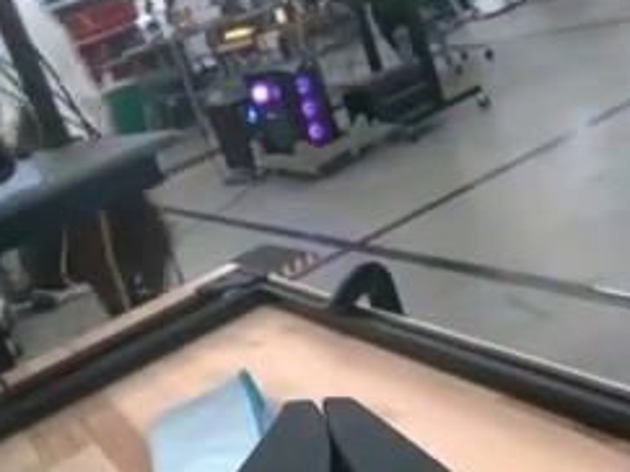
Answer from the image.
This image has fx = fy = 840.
(1) What is the depth value of the spot at pixel (439,304)? Round it. Tell me briefly.
Solution: Approximately 2.9 m.
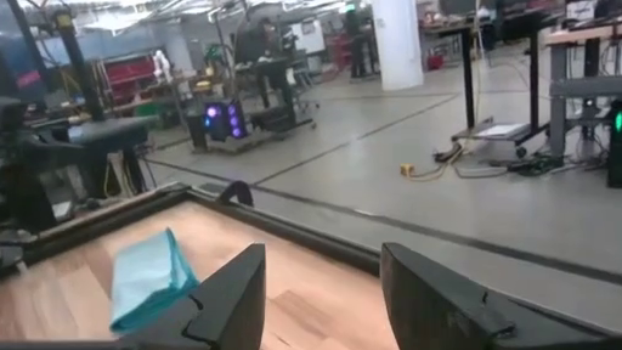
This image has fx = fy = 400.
(2) What is the depth value of the spot at pixel (158,9)? Round it. Tell me briefly.
Solution: Approximately 4.9 m.
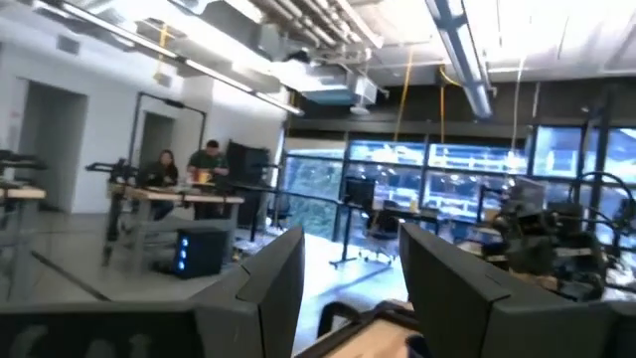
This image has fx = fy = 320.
(3) What is the depth value of the spot at pixel (128,23)? Round it. Tell me briefly.
Solution: Approximately 4.0 m.
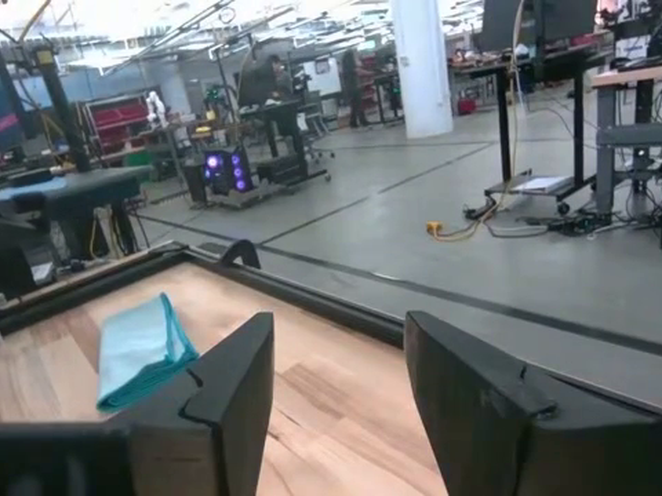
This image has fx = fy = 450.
(4) What is the depth value of the spot at pixel (231,121)? Round it. Tell me briefly.
Solution: Approximately 5.0 m.
